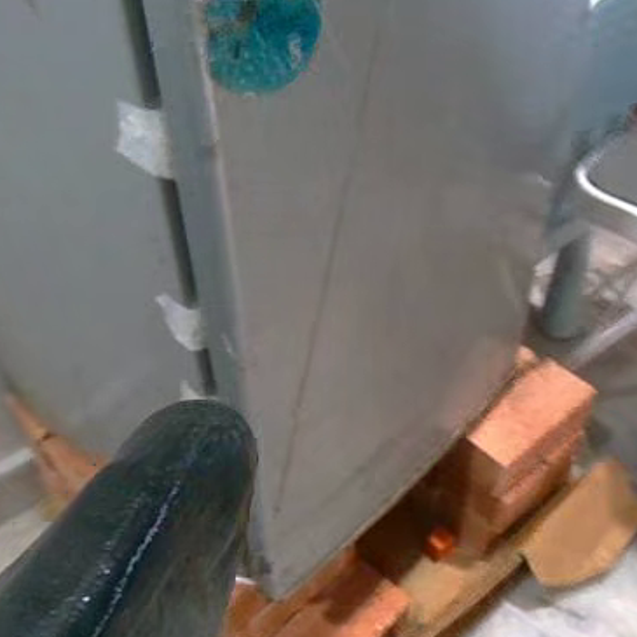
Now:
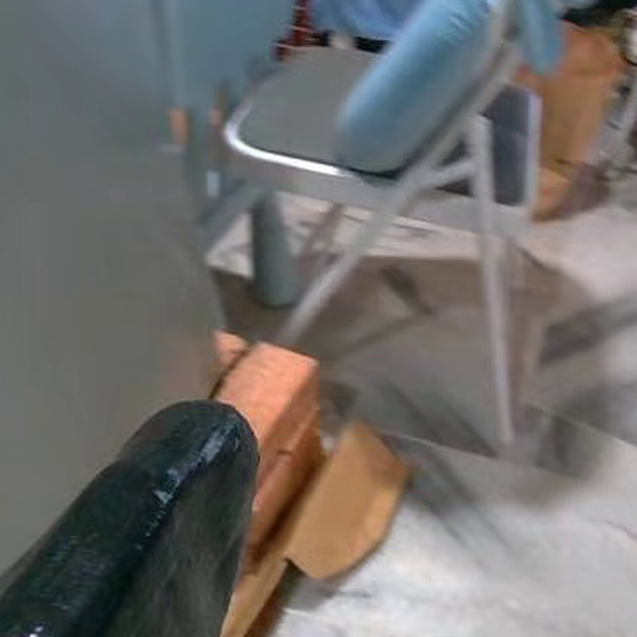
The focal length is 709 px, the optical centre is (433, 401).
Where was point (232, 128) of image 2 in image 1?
[583, 169]
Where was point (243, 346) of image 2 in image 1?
[534, 359]
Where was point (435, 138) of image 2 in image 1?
out of view
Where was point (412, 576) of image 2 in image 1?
[626, 615]
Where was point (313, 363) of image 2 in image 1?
[591, 391]
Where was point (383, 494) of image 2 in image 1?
[616, 531]
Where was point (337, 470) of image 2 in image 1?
[581, 495]
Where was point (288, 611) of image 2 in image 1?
[505, 604]
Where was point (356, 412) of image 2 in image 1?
[609, 450]
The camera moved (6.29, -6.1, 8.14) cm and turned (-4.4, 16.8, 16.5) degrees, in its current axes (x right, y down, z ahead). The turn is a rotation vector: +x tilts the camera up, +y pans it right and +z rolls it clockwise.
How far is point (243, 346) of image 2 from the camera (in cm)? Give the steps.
In image 1: (534, 359)
Lens distortion: small
Without the rotation = (534, 359) rotated by (4.4, -16.8, -16.5) degrees = (303, 307)
Parallax in x = 303 − 243 = 60 px
Pixels from centre = 303 − 433 = -130 px
Depth = (focal length × move right − pixels from centre × move ahead) ÷ parallax = (709 × 6.29 − (-130) × 8.14) ÷ 60 = (4459.61 − (-1058.2)) ÷ 60 = 5517.81 ÷ 60 = 92.0 cm
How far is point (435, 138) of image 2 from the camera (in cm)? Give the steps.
In image 1: out of view, so can't triangulate
Depth ≈ 74.5 cm
